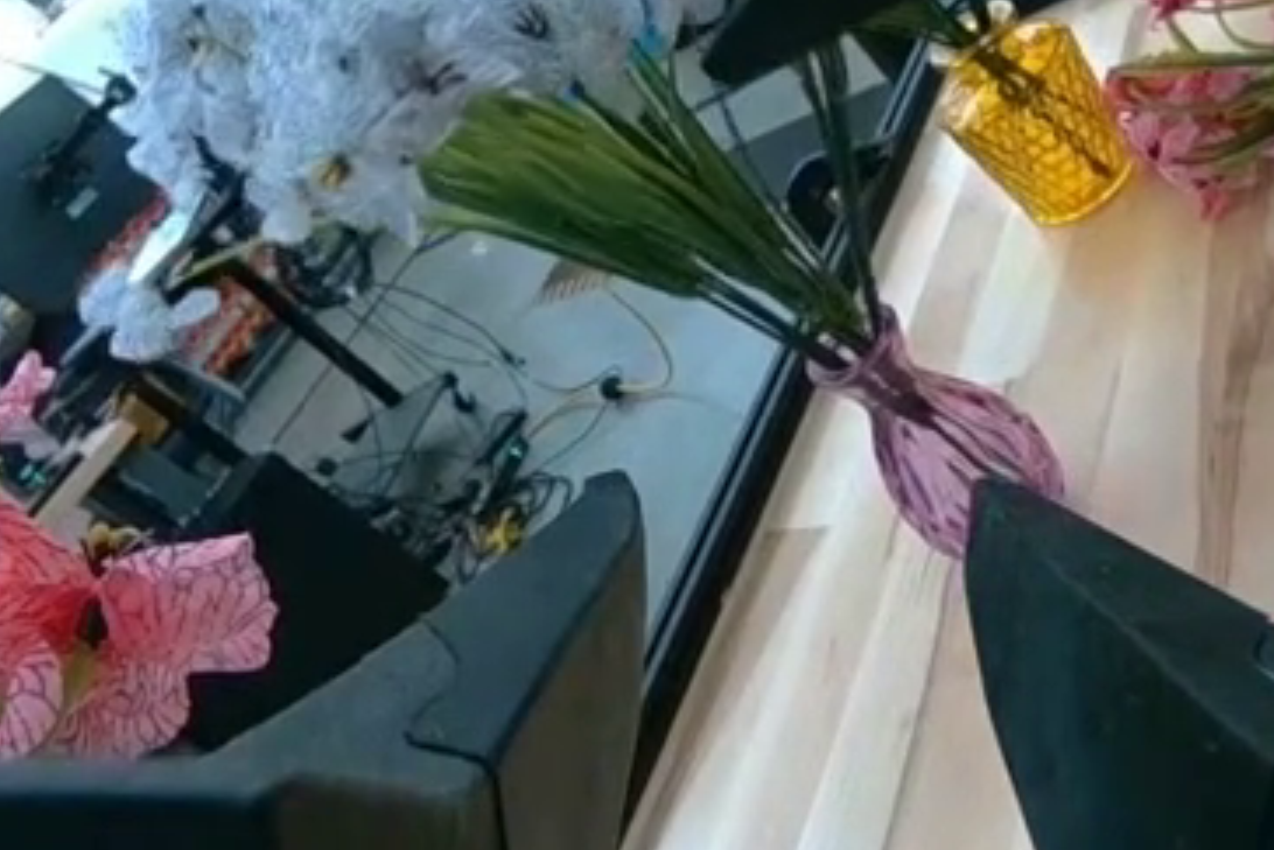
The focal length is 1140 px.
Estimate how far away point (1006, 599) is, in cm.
9.3
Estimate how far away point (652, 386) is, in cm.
286.6
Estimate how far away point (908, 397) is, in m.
0.39
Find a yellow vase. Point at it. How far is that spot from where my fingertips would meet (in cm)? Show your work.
Where the fingertips would meet: pixel (811, 527), depth ≈ 11.0 cm
Yellow vase: pixel (1037, 117), depth ≈ 52.2 cm
Forward = object depth - fingertip depth = 52.2 - 11.0 = 41.2 cm
Right of the fingertips ≈ 14.3 cm
Down from the fingertips ≈ -11.7 cm
Distance = sqrt(forward^2 + right^2 + down^2) = sqrt(41.2^2 + 14.3^2 + (-11.7)^2) = 45.2 cm
